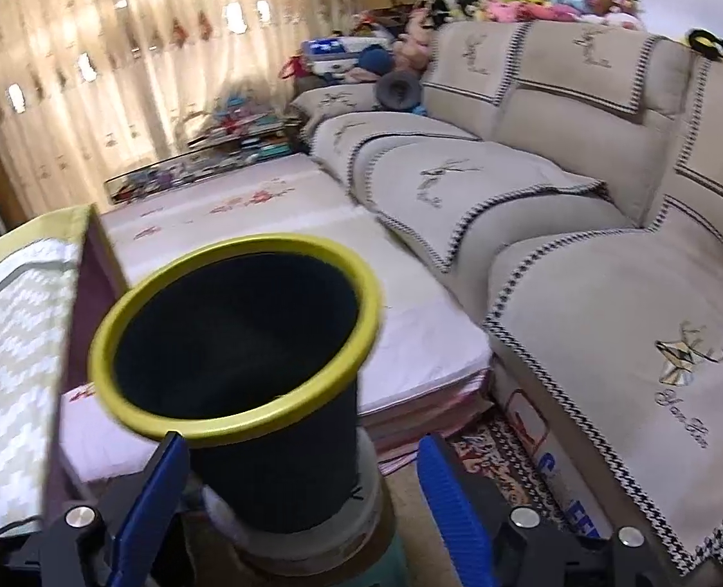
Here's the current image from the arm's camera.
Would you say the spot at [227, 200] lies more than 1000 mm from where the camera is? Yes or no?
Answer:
yes
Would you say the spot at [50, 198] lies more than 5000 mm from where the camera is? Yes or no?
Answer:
no
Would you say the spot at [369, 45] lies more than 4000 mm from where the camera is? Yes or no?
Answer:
no
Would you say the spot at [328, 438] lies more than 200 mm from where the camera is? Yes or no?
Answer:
yes
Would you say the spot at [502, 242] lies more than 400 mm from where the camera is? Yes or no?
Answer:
yes
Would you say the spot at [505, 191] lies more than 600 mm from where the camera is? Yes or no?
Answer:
yes
